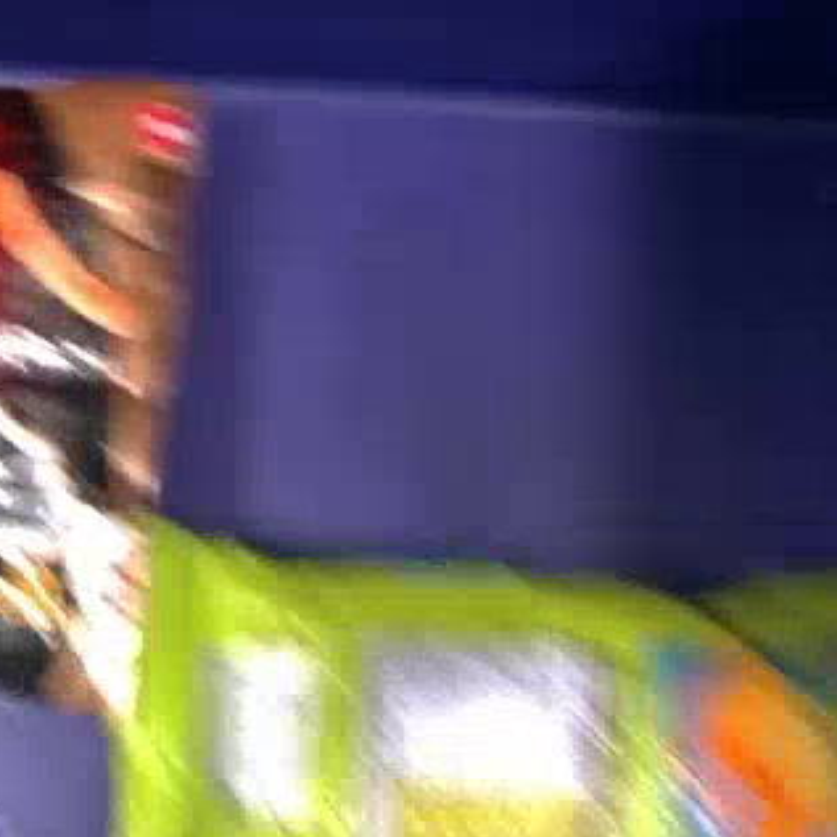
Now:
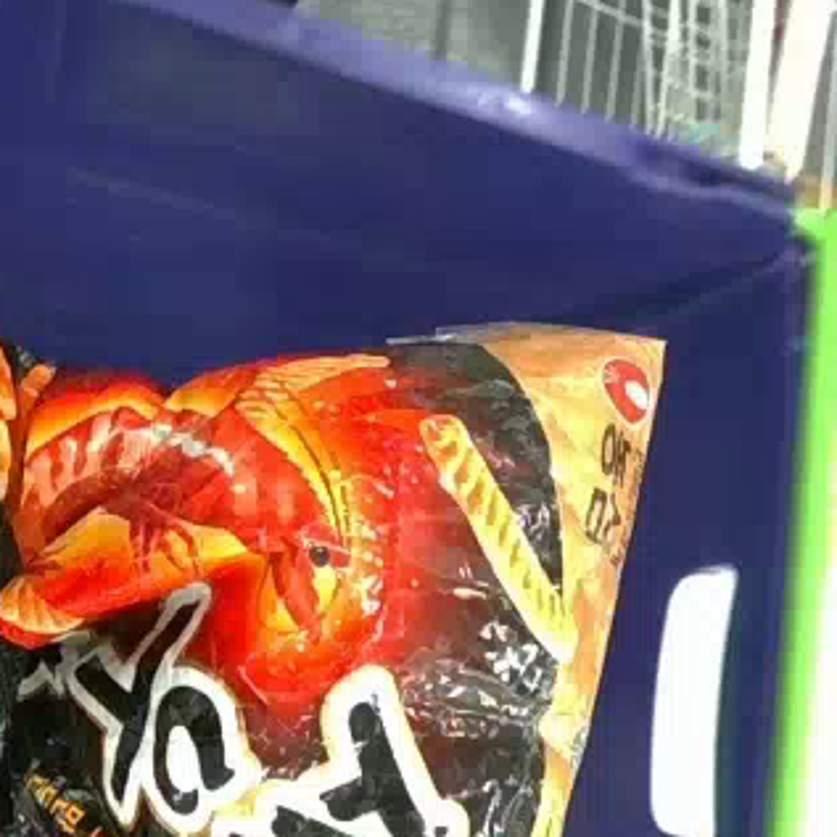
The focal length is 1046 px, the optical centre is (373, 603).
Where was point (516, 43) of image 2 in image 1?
out of view
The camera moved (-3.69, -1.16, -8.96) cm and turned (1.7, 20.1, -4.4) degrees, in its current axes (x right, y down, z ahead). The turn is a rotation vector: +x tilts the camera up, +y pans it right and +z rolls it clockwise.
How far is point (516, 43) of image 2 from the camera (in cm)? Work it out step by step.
Match in image 1: out of view, so can't triangulate
Depth by eye: about 26.3 cm
